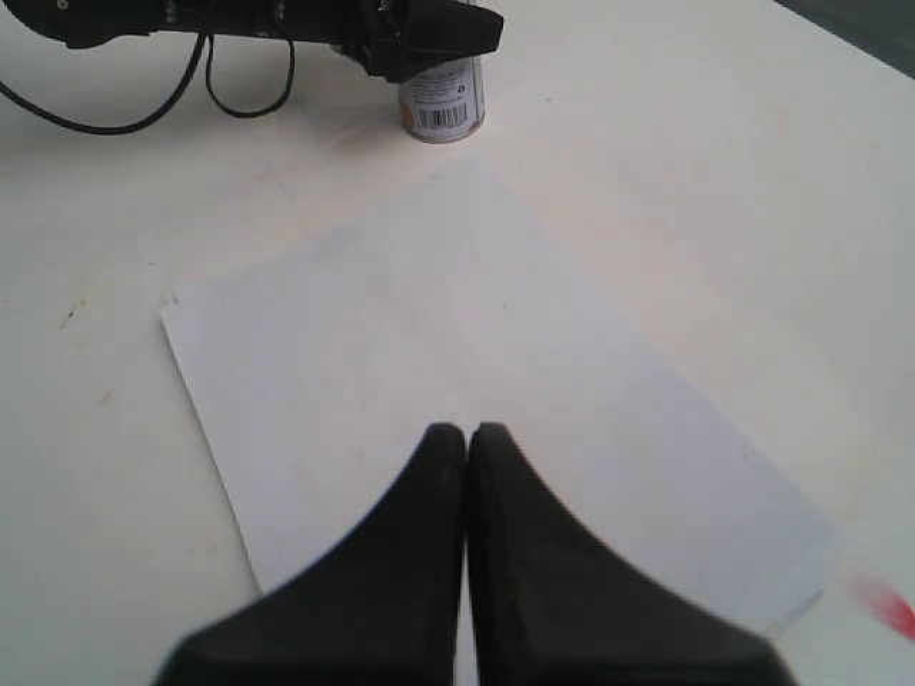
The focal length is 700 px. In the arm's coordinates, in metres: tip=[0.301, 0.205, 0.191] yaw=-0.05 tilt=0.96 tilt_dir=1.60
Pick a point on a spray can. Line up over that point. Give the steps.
Spray can: at (443, 103)
Where the gripper would land: (506, 677)
Offset right in the picture ≈ -0.027 m
Offset up in the picture ≈ 0.329 m
Picture right, in the arm's axes = (cos(yaw), sin(yaw)) = (cos(-0.05), sin(-0.05)) = (0.999, -0.050)
Picture up, in the arm's axes = (-sin(yaw), cos(yaw)) = (0.050, 0.999)
Move = offset right × picture right + offset up × picture up = -0.027 × (0.999, -0.050) + 0.329 × (0.050, 0.999) = (-0.011, 0.330) m
Goal = tip + move = (0.301, 0.205) + (-0.011, 0.330) = (0.290, 0.535) m
Length of the move = √((-0.011)² + 0.330²) = 0.330 m
Lined up to begin with (within 0.02 m)? 0.330 ≥ 0.02, so no
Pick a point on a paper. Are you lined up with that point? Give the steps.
Paper: at (439, 307)
Where the gripper would land: (506, 677)
Offset right in the picture ≈ -0.030 m
Offset up in the picture ≈ 0.187 m
Picture right, in the arm's axes = (cos(yaw), sin(yaw)) = (cos(-0.05), sin(-0.05)) = (0.999, -0.050)
Picture up, in the arm's axes = (-sin(yaw), cos(yaw)) = (0.050, 0.999)
Move = offset right × picture right + offset up × picture up = -0.030 × (0.999, -0.050) + 0.187 × (0.050, 0.999) = (-0.021, 0.188) m
Goal = tip + move = (0.301, 0.205) + (-0.021, 0.188) = (0.280, 0.393) m
Length of the move = √((-0.021)² + 0.188²) = 0.189 m
Lined up (within 0.02 m)? 0.189 ≥ 0.02, so no
